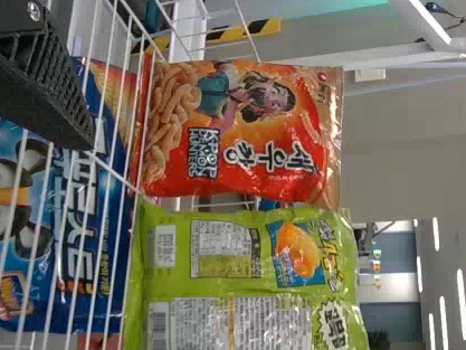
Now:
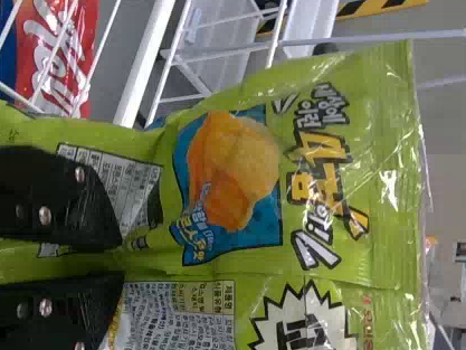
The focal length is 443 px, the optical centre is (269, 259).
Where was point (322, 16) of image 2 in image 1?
[195, 43]
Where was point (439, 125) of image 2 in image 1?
hidden
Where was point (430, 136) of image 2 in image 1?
hidden
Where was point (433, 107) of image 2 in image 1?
hidden
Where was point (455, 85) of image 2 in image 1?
hidden
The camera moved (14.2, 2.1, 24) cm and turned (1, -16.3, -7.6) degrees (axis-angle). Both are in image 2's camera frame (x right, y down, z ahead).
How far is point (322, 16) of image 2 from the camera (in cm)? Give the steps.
In image 1: (195, 43)
Lens distortion: small
Without the rotation = (195, 43) rotated by (-1, 16.3, 7.6) degrees = (350, 53)
Parallax in y = 53 − 16 = 37 px
Pixels from centre = 53 − 259 = -206 px
Depth = (focal length × move down − pixels from centre × move ahead) ÷ parallax = (443 × 2.1 − (-206) × 24) ÷ 37 = (930.3 − (-4944)) ÷ 37 = 5874.3 ÷ 37 = 158.8 cm
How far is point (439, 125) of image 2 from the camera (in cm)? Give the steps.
In image 1: hidden, so can't triangulate
Estimated depth ≈ 137.8 cm
